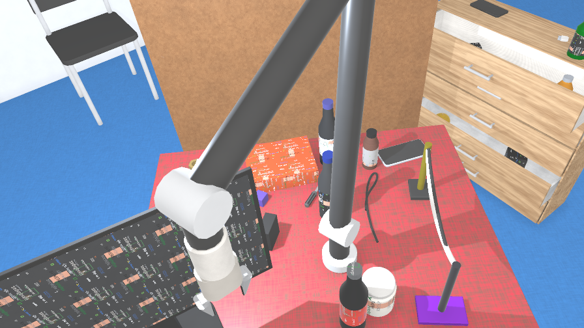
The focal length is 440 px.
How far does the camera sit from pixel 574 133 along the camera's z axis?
1.61 metres

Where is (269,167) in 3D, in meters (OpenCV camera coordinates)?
(-0.067, 0.011, 1.311)

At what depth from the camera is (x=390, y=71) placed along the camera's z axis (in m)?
1.61

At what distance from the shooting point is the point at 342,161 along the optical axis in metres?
0.88

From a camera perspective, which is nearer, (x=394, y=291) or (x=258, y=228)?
(x=258, y=228)

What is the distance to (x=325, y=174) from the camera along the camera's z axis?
1.11 metres

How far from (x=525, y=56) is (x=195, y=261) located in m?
1.60

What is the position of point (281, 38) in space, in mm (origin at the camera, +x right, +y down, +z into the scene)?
(-14, -168, 594)

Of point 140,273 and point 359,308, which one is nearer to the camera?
point 140,273

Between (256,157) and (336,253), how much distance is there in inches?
16.48

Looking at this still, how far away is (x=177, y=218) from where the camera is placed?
21.30 inches

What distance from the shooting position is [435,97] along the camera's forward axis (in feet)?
6.91

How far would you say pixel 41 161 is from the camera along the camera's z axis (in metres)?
2.54

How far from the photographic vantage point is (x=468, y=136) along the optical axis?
196.9 cm

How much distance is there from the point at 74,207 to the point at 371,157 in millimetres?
1680

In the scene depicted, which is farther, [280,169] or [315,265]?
[280,169]

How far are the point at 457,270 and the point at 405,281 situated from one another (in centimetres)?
22.5
